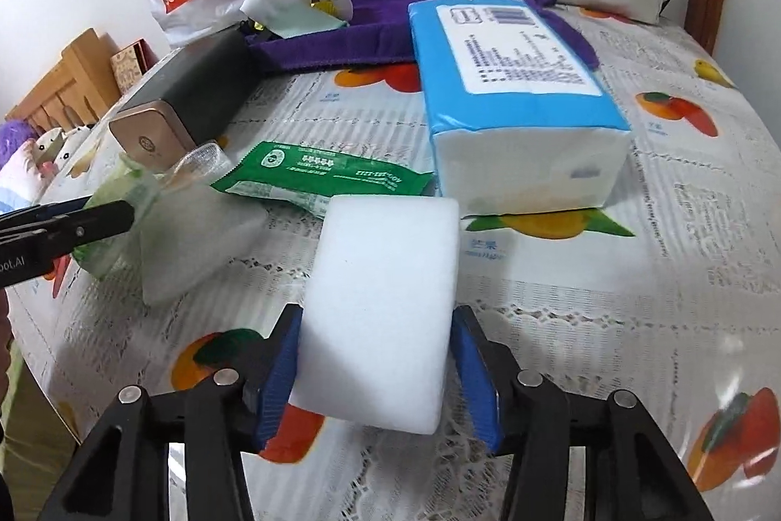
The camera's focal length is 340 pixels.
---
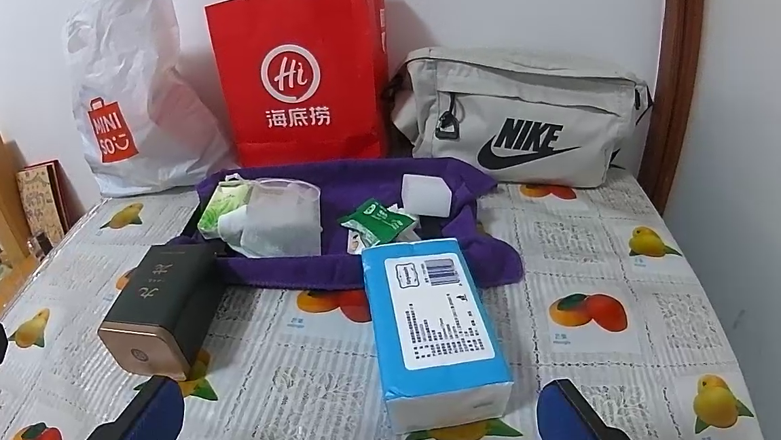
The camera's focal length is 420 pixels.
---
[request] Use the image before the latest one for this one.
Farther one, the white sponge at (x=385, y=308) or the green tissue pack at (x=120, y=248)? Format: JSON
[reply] {"answer": "green tissue pack"}
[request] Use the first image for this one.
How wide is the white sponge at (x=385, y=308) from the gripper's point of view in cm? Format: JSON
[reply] {"answer_cm": 5.0}
